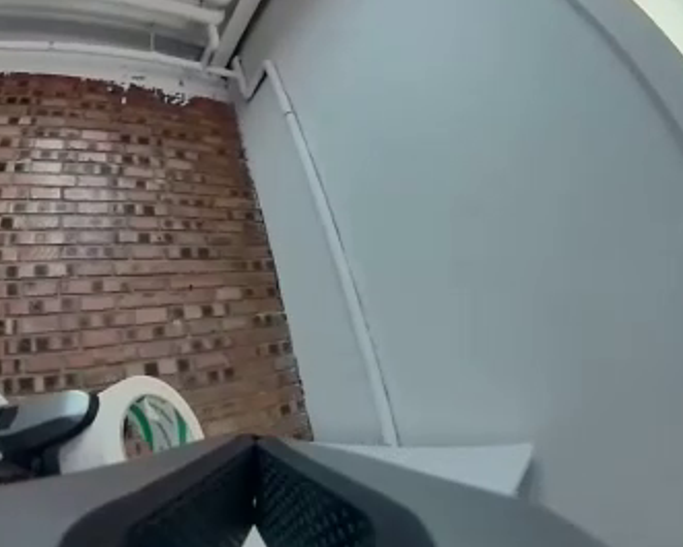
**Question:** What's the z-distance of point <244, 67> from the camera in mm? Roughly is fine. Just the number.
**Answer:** 1475

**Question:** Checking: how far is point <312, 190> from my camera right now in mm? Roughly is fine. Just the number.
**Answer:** 1094

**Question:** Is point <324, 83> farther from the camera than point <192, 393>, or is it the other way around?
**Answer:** point <324, 83>

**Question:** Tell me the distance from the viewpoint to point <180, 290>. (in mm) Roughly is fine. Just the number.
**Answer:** 1003

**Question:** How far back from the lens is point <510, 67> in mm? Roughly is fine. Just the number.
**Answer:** 635

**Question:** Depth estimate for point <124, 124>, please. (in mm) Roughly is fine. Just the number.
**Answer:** 1066

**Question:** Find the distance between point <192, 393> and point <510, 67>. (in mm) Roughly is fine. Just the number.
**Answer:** 1260

